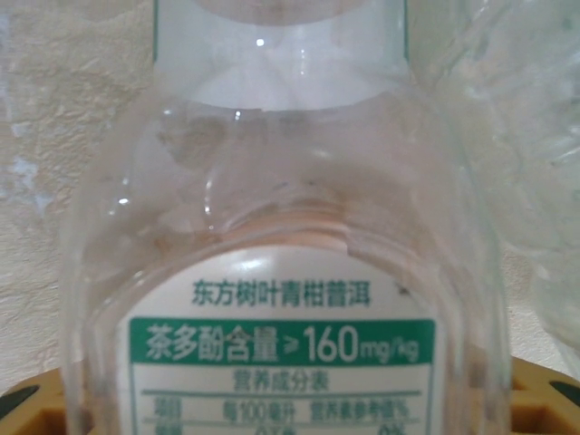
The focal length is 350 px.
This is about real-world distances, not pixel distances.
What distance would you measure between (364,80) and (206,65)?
0.131 ft

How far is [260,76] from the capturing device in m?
0.09

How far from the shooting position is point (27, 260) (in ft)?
0.30

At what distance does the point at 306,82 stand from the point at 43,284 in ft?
0.28

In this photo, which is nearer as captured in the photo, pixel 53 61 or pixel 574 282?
pixel 53 61

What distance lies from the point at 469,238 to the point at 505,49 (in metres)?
0.05

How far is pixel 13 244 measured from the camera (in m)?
0.09

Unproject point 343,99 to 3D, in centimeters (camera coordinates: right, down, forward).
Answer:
(1.5, -3.0, 9.0)

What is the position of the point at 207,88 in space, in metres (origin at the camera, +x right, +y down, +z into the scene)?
(-0.020, -0.032, 0.088)

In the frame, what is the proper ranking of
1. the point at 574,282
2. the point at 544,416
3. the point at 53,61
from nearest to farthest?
the point at 544,416 → the point at 53,61 → the point at 574,282

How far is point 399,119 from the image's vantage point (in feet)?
0.31

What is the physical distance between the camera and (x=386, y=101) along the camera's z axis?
3.61 inches

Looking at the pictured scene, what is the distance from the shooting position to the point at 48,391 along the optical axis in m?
0.06

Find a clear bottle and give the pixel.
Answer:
[280,273]

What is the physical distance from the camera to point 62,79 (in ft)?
0.28

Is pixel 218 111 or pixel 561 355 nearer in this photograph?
pixel 218 111

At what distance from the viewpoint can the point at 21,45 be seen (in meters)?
0.08

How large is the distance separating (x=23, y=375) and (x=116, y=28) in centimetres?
9.5
